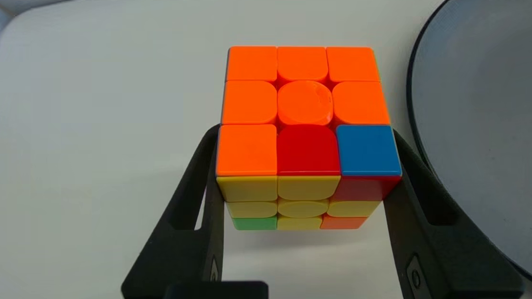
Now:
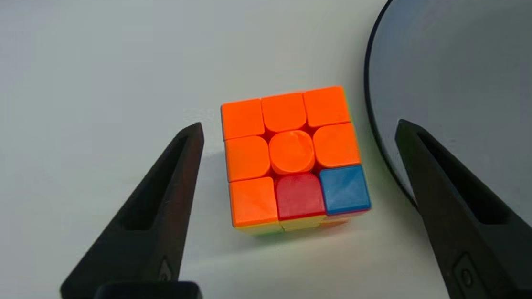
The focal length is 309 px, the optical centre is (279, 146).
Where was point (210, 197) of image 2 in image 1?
hidden
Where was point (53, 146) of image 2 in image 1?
[110, 143]
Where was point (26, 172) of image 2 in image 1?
[85, 167]
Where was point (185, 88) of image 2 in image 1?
hidden
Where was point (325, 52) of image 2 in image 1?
hidden
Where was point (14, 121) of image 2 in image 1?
[74, 119]
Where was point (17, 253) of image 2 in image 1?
[77, 240]
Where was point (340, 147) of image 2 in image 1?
moved
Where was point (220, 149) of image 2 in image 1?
hidden
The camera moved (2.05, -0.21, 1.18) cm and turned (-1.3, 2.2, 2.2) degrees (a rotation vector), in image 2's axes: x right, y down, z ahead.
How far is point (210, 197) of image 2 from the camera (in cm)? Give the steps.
Match in image 1: hidden, so can't triangulate
Depth ≈ 18.8 cm
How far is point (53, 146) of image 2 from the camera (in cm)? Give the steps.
Match in image 1: (110, 143)
Lens distortion: small
With the camera's turn undone = (110, 143) rotated by (1.3, -2.2, -2.2) degrees = (94, 143)
Shift in x = 94 - 53 = 41 px
Pixels from centre = 94 - 279 = -185 px
Depth = (focal length × move right - pixels from centre × move ahead) / shift = (309 × 2.05 - (-185) × 1.18) / 41 = (633.45 - (-218.3)) / 41 = 851.75 / 41 = 20.8 cm
